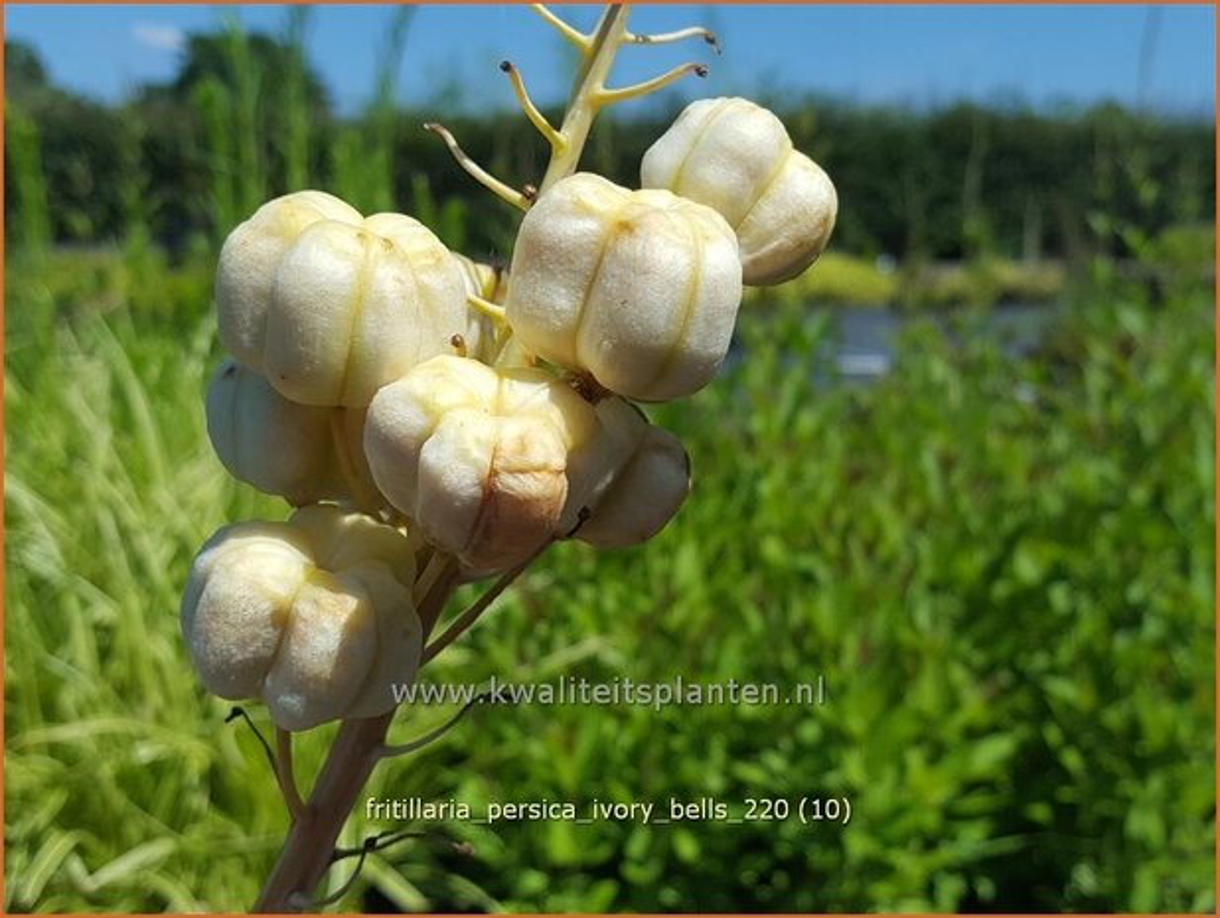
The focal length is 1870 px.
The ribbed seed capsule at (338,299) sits 17.3 cm from the camera.
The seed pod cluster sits 16.9 cm from the camera.
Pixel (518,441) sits 16.7 cm from the camera.
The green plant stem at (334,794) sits 19.1 cm from the camera.
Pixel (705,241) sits 17.2 cm from the camera.
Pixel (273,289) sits 17.5 cm from the camera.
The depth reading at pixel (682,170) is 18.9 cm.
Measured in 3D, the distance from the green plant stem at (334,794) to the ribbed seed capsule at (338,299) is 5.2 cm.
